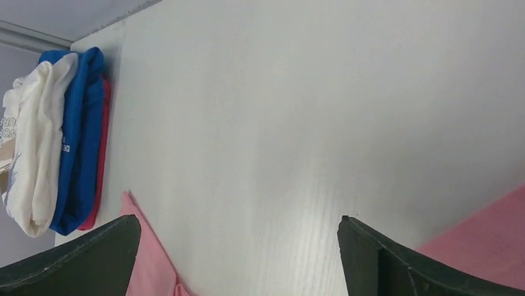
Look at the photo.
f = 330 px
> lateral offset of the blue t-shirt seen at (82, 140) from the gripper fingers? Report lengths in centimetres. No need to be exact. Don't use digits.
Left: twenty centimetres
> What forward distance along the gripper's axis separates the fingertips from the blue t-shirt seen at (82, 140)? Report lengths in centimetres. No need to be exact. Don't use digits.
Twenty-two centimetres
